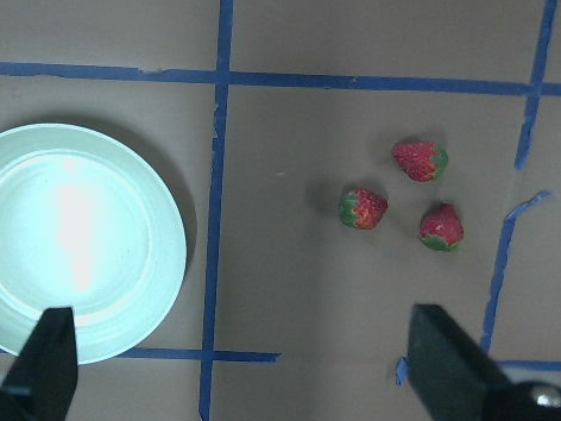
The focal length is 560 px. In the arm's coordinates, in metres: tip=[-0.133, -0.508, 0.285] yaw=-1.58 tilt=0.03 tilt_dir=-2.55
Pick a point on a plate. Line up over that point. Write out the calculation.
Plate: at (52, 215)
Where the gripper would land: (217, 153)
Error right in the picture ≈ -0.132 m
Error up in the picture ≈ -0.047 m
Picture right, in the arm's axes = (cos(yaw), sin(yaw)) = (cos(-1.58), sin(-1.58)) = (-0.009, -1.000)
Picture up, in the arm's axes = (-sin(yaw), cos(yaw)) = (1.000, -0.009)
Move = error right · picture right + error up · picture up = -0.132 · (-0.009, -1.000) + (-0.047) · (1.000, -0.009) = (-0.046, 0.132) m
Target = tip + move = (-0.133, -0.508) + (-0.046, 0.132) = (-0.179, -0.376) m
Distance to move = √((-0.046)² + 0.132²) = 0.140 m
Lined up to begin with (within 0.02 m)? 0.140 ≥ 0.02, so no
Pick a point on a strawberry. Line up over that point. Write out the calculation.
Strawberry: at (361, 207)
Where the gripper would land: (217, 153)
Error right in the picture ≈ 0.107 m
Error up in the picture ≈ -0.038 m
Picture right, in the arm's axes = (cos(yaw), sin(yaw)) = (cos(-1.58), sin(-1.58)) = (-0.009, -1.000)
Picture up, in the arm's axes = (-sin(yaw), cos(yaw)) = (1.000, -0.009)
Move = error right · picture right + error up · picture up = 0.107 · (-0.009, -1.000) + (-0.038) · (1.000, -0.009) = (-0.039, -0.107) m
Target = tip + move = (-0.133, -0.508) + (-0.039, -0.107) = (-0.172, -0.615) m
Distance to move = √((-0.039)² + (-0.107)²) = 0.114 m
Lined up to begin with (within 0.02 m)? 0.114 ≥ 0.02, so no
